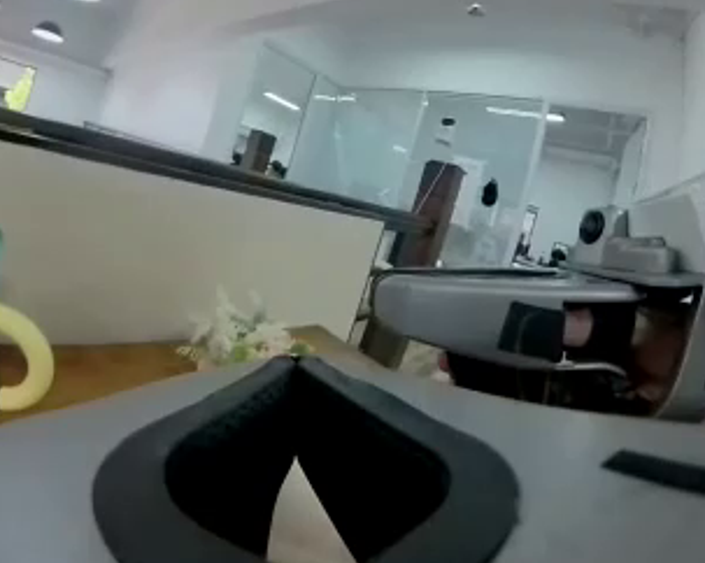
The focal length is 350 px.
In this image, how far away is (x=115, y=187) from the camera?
38.7cm

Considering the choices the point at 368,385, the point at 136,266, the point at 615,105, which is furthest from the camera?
the point at 615,105

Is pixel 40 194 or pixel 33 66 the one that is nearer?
pixel 40 194

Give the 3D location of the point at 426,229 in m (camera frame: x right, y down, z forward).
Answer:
(0.317, -0.213, 1.480)

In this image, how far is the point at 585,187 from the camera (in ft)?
12.232

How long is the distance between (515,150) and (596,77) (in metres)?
0.974

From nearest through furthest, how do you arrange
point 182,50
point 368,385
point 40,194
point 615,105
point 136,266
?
point 368,385, point 40,194, point 136,266, point 615,105, point 182,50

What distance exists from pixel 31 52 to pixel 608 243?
20.732 ft

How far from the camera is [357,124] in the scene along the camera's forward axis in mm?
3746

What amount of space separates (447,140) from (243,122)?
2.415m

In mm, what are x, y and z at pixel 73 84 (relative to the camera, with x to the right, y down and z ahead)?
(-4189, -2759, 3643)

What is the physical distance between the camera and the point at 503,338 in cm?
13.6

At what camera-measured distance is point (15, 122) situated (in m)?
0.274

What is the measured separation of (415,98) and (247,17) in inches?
77.32

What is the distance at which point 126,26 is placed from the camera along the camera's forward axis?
3.495m

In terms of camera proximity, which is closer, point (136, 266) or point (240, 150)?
point (136, 266)

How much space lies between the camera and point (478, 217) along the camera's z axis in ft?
10.458

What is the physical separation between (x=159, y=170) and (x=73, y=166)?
0.409 feet

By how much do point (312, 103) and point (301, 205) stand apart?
348.2cm

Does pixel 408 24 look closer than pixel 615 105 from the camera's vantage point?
No

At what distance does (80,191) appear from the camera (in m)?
0.352

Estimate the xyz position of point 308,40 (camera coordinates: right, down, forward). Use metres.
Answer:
(-0.412, -2.560, 3.137)

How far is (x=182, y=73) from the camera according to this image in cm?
282.6
